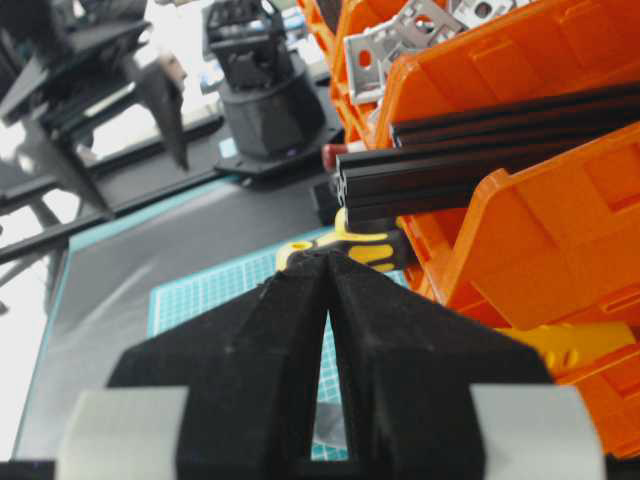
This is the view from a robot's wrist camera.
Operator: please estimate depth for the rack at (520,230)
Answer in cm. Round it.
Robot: Approximately 19 centimetres
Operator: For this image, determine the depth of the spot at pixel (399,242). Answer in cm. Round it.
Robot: Approximately 36 centimetres
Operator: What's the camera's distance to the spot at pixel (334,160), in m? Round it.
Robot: Approximately 0.45 metres
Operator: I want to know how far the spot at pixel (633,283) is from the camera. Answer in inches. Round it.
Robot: Approximately 9 inches
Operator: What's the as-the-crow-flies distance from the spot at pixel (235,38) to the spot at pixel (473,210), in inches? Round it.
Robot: Approximately 24 inches
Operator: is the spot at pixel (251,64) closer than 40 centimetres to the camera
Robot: No
